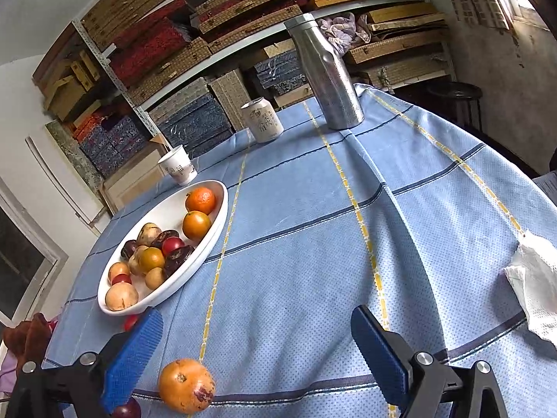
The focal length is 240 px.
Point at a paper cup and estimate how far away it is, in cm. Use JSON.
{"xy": [178, 168], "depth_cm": 52.4}
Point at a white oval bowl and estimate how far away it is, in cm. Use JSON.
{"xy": [213, 240], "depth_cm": 26.5}
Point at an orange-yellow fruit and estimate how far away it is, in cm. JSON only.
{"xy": [186, 385], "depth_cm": 14.3}
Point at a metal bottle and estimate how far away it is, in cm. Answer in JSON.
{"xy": [324, 75], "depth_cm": 30.6}
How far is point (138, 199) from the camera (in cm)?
70.5
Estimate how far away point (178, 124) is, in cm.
126.6
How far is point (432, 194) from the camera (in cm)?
18.2
